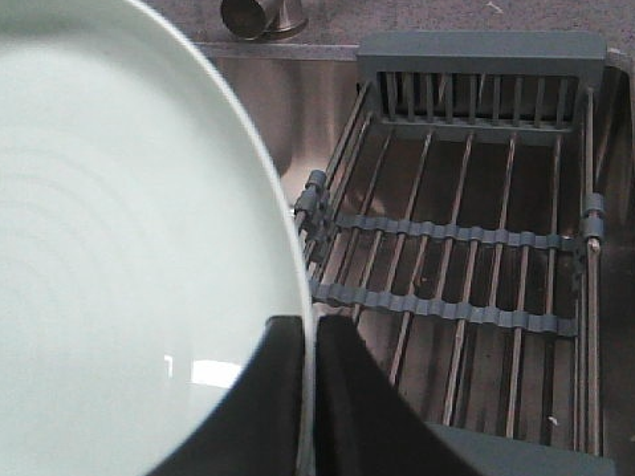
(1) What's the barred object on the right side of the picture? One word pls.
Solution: Rack
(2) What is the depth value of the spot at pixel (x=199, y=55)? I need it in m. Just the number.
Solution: 0.135
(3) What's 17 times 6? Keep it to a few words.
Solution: 102
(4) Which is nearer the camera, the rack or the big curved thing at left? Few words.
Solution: the big curved thing
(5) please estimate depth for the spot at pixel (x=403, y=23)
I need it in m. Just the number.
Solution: 0.560
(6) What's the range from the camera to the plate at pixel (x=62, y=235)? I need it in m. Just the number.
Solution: 0.160
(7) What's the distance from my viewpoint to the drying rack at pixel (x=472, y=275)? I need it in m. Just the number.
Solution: 0.412
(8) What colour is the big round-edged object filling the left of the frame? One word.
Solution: White
